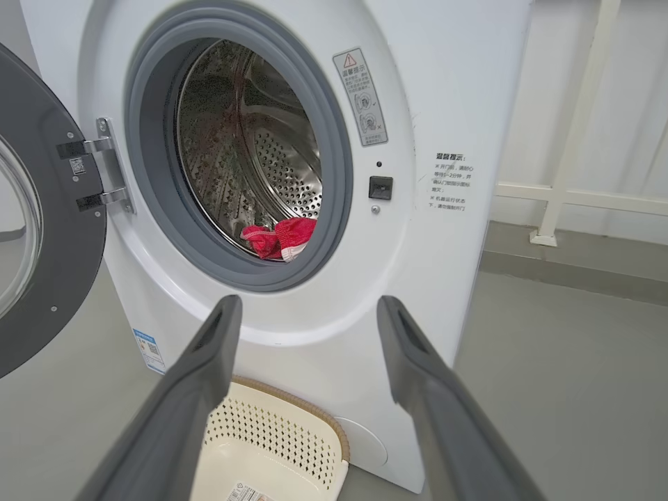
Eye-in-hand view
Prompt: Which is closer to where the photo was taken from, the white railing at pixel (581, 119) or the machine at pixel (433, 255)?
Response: machine

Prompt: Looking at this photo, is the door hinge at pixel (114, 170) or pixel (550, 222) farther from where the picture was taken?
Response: pixel (550, 222)

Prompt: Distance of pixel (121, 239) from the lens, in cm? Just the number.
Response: 53

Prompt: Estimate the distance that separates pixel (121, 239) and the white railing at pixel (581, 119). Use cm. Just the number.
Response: 118

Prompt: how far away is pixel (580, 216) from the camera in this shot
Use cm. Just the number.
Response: 123

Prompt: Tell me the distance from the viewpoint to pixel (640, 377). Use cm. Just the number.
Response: 75

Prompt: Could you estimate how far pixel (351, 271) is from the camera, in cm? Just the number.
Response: 40

